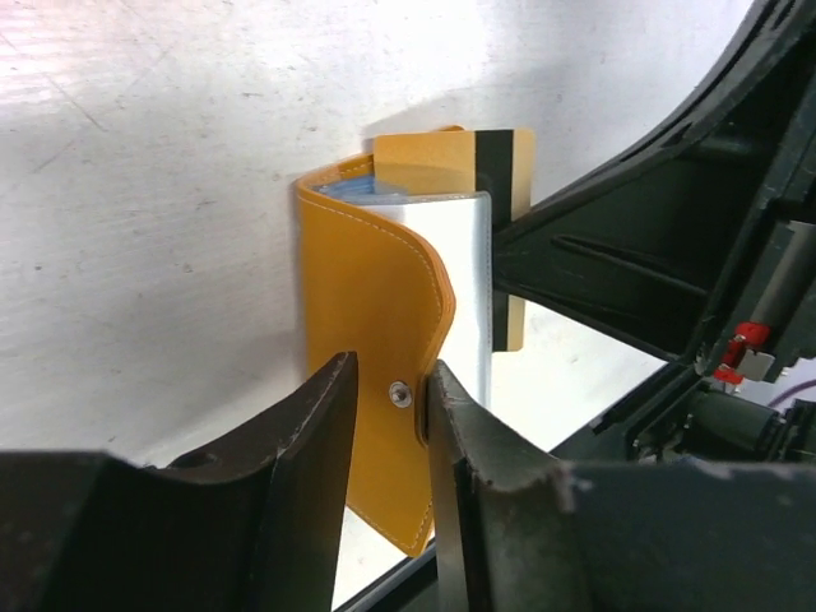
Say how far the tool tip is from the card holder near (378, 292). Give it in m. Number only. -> 0.023
